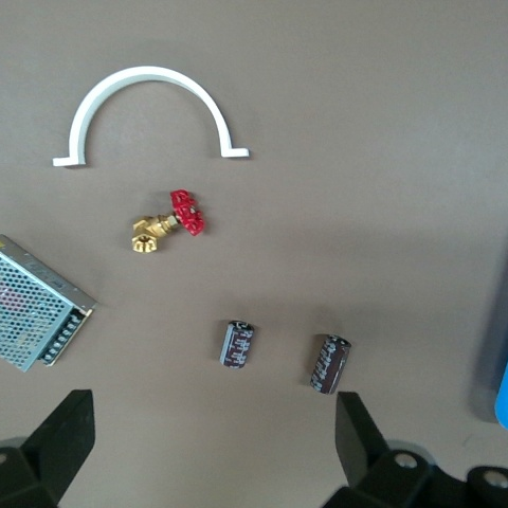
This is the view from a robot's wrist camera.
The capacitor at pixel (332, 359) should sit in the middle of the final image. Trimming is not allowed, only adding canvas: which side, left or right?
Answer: right
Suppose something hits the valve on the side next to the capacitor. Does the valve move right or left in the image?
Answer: left
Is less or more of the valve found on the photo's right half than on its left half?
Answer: less
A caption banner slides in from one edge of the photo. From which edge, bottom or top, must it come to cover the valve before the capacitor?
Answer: top
